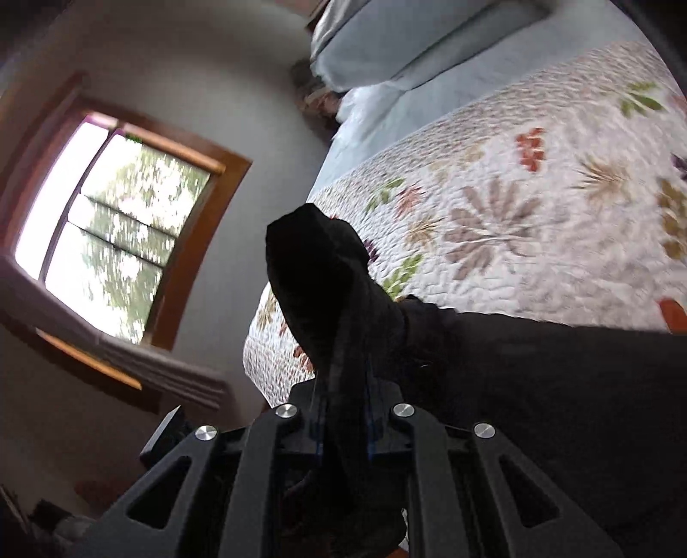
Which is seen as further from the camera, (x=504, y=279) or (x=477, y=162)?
(x=477, y=162)

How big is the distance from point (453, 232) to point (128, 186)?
1847 mm

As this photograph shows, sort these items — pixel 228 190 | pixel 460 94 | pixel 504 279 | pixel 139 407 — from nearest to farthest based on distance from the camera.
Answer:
pixel 504 279, pixel 460 94, pixel 139 407, pixel 228 190

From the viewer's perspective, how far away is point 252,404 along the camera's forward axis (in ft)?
4.83

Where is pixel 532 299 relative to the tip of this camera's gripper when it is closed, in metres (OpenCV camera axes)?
(0.203, -0.028, 0.102)

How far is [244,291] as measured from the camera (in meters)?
1.50

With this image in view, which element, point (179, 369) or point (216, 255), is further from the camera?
point (216, 255)

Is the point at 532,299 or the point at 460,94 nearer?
the point at 532,299

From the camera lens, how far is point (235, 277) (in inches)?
58.02

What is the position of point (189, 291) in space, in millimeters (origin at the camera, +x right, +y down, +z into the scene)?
(-871, -4, 1330)

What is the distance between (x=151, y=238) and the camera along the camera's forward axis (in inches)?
50.47

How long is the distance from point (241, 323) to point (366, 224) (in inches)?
44.87

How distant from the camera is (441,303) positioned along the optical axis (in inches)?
13.52

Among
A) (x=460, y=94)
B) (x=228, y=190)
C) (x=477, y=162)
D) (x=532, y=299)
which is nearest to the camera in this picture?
(x=532, y=299)

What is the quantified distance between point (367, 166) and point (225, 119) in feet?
4.63

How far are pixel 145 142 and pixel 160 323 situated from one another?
4.066 feet

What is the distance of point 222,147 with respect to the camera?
4.705ft

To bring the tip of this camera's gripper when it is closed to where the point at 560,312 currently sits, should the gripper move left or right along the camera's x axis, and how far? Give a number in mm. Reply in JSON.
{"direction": "right", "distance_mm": 216}

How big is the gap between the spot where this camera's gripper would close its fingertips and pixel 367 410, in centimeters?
4.7

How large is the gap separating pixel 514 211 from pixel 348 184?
60.8 centimetres

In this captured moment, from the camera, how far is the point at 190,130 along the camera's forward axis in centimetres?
131.1

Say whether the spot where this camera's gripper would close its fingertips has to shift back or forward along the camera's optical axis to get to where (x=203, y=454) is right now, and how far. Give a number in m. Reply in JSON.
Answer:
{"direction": "back", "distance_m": 0.074}

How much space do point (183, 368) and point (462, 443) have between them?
1.43m

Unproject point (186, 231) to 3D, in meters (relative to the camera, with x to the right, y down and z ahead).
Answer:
(-0.935, -0.366, 1.360)

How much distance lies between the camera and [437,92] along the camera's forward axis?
0.57 meters

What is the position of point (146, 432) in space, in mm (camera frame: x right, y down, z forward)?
(-1154, 824, 1062)

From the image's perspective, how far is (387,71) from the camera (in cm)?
63.2
